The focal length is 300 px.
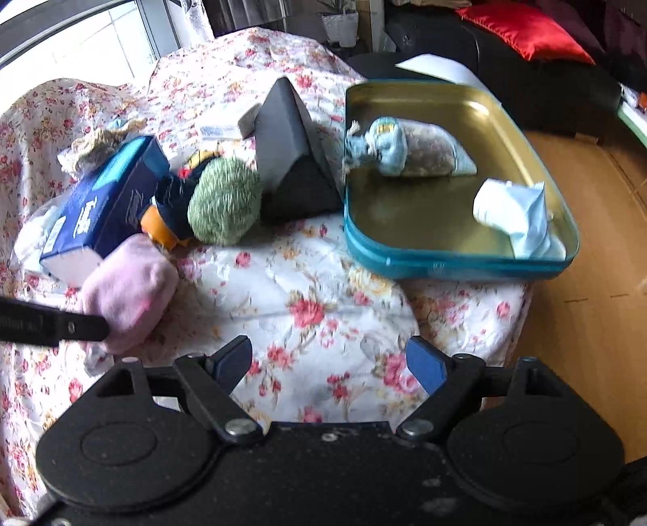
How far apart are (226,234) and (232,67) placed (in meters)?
0.448

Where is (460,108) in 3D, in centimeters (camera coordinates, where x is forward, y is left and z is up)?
(35.9, -18.3, 22.4)

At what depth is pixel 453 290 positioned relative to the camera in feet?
0.802

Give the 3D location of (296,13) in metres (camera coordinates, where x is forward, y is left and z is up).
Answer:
(0.733, 0.117, 0.836)

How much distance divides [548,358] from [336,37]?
1.206m

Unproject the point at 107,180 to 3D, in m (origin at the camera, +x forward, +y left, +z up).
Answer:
(0.221, 0.214, 0.083)

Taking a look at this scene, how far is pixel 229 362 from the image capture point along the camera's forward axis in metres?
0.101

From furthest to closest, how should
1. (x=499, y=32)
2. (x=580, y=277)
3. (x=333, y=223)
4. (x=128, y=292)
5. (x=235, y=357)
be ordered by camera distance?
(x=499, y=32)
(x=580, y=277)
(x=333, y=223)
(x=128, y=292)
(x=235, y=357)

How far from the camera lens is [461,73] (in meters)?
0.629

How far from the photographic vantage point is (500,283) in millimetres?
228

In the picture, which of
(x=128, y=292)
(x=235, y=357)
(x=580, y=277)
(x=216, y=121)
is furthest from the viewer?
(x=580, y=277)

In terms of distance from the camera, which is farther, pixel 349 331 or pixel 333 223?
pixel 333 223

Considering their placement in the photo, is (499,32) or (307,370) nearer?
(307,370)

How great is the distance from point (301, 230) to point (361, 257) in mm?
58

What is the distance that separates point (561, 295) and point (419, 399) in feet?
2.122

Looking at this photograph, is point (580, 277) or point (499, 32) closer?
point (580, 277)

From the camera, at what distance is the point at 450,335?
23.0cm

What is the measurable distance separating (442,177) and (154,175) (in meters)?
0.304

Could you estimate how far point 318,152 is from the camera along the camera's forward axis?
21.6 centimetres

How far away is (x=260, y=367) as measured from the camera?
0.180 meters

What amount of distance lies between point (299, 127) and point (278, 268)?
10.8cm

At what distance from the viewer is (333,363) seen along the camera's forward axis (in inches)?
7.16

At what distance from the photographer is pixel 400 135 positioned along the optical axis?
0.242 metres
